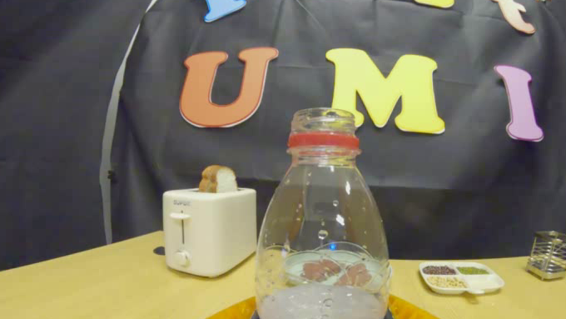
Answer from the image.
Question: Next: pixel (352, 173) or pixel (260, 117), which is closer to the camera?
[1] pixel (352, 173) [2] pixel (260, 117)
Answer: 1

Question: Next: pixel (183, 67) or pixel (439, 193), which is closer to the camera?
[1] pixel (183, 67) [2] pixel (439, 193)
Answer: 2

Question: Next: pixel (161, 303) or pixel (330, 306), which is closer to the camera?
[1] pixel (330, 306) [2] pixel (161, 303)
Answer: 1

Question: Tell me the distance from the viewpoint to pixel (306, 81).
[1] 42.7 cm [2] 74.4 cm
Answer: 2

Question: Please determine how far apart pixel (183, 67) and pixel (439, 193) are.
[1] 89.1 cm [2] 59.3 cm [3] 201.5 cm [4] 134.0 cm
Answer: 1

